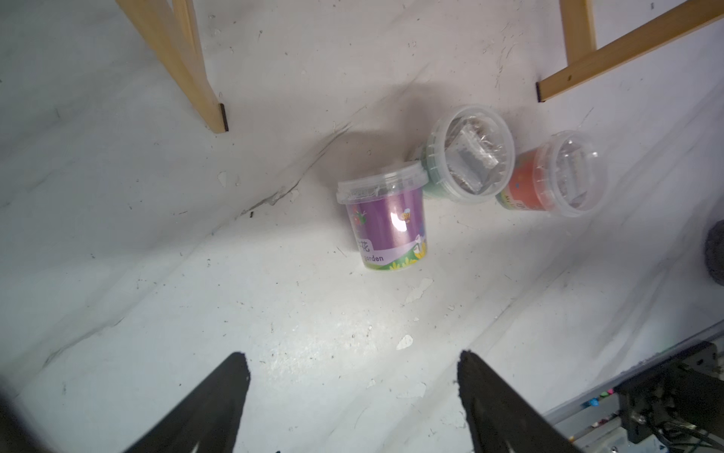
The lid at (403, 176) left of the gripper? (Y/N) N
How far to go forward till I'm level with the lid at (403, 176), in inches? Approx. 4.1 inches.
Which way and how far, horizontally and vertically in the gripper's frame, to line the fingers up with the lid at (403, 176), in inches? Right by 1.3 inches; up by 1.4 inches.
